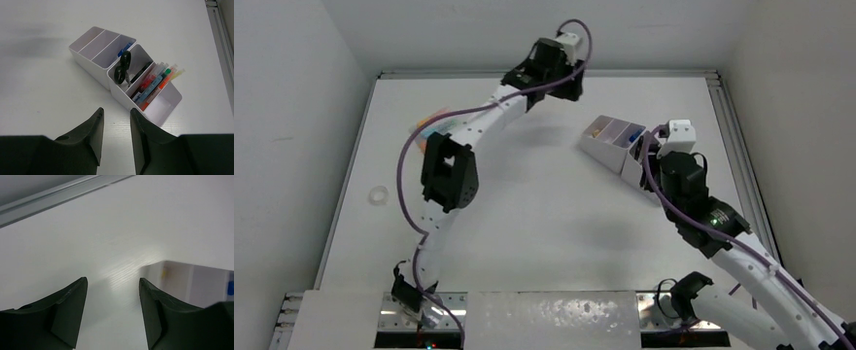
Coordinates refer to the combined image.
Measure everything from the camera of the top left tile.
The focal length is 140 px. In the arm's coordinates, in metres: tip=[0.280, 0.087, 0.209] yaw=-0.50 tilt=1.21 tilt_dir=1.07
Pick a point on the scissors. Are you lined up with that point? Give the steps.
Scissors: at (122, 67)
Going straight down, the gripper lands at: (118, 130)
Gap right in the image ≈ 0.008 m
Gap up in the image ≈ 0.093 m
Image right, in the arm's axes = (cos(yaw), sin(yaw)) = (cos(-0.50), sin(-0.50)) = (0.878, -0.479)
Image up, in the arm's axes = (-sin(yaw), cos(yaw)) = (0.479, 0.878)
Move = gap right × image right + gap up × image up = 0.008 × (0.878, -0.479) + 0.093 × (0.479, 0.878) = (0.052, 0.078) m
Target = tip + move = (0.280, 0.087) + (0.052, 0.078) = (0.332, 0.165) m
Distance to move = √(0.052² + 0.078²) = 0.094 m
Lined up (within 0.02 m)? 0.094 ≥ 0.02, so no
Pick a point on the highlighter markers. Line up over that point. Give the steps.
Highlighter markers: at (157, 82)
Going straight down, the gripper lands at: (118, 130)
Gap right in the image ≈ 0.080 m
Gap up in the image ≈ 0.081 m
Image right, in the arm's axes = (cos(yaw), sin(yaw)) = (cos(-0.50), sin(-0.50)) = (0.878, -0.479)
Image up, in the arm's axes = (-sin(yaw), cos(yaw)) = (0.479, 0.878)
Move = gap right × image right + gap up × image up = 0.080 × (0.878, -0.479) + 0.081 × (0.479, 0.878) = (0.109, 0.033) m
Target = tip + move = (0.280, 0.087) + (0.109, 0.033) = (0.389, 0.120) m
Distance to move = √(0.109² + 0.033²) = 0.114 m
Already lined up (within 0.02 m)? 0.114 ≥ 0.02, so no
